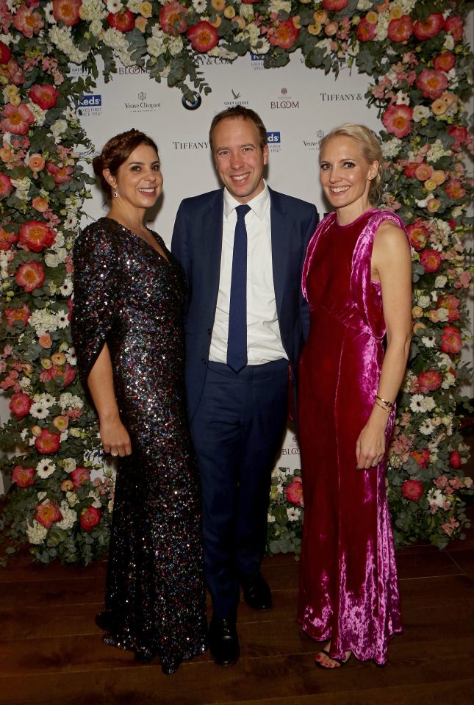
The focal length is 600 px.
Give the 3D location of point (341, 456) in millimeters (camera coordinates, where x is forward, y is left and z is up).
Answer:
(2143, -371, -369)

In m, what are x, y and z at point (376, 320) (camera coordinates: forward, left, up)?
(2.06, -0.48, 0.11)

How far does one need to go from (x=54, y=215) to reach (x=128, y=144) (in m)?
0.91

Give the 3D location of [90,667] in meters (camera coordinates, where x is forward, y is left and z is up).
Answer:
(2.36, 0.57, -1.23)

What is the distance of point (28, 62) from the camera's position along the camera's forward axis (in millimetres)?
2797

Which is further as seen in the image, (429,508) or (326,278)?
(429,508)

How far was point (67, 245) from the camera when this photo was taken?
117 inches

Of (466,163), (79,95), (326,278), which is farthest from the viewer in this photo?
(466,163)

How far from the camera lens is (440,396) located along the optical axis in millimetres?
3115

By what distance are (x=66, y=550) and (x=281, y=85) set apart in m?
2.59

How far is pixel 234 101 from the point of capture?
9.76 feet

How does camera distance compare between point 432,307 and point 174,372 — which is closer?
point 174,372

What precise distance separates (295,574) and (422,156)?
2.14 meters

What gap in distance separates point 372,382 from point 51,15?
222cm

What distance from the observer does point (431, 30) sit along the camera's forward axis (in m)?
2.77

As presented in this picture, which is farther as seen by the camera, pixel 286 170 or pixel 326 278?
pixel 286 170

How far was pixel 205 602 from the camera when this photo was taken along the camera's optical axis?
2.33 metres

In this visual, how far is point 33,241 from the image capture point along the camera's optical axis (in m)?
2.87

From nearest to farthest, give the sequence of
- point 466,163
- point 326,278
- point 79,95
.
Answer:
point 326,278 < point 79,95 < point 466,163

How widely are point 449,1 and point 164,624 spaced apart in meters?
2.96

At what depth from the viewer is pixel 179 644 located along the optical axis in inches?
89.7

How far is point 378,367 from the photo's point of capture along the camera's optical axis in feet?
6.82

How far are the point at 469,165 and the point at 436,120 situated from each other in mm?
1455
